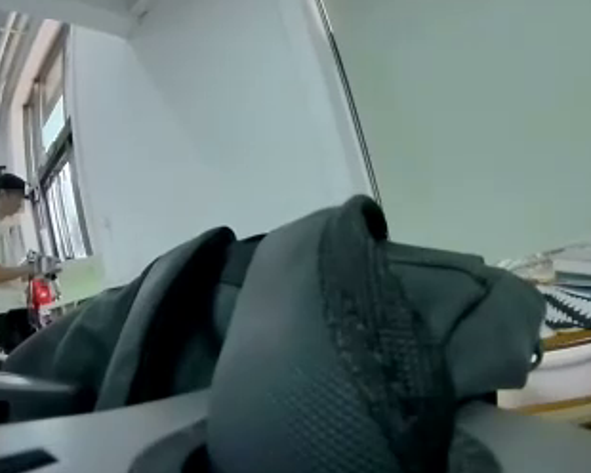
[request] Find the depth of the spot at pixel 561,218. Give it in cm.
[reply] 83.0 cm.
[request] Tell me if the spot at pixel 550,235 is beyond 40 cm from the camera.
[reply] Yes.
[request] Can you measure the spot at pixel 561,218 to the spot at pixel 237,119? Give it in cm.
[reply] 143.6 cm.
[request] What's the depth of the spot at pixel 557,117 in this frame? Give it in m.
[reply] 0.772 m.
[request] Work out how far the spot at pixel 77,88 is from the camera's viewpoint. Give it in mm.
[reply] 2218 mm.
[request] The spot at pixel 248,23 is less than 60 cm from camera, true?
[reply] No.
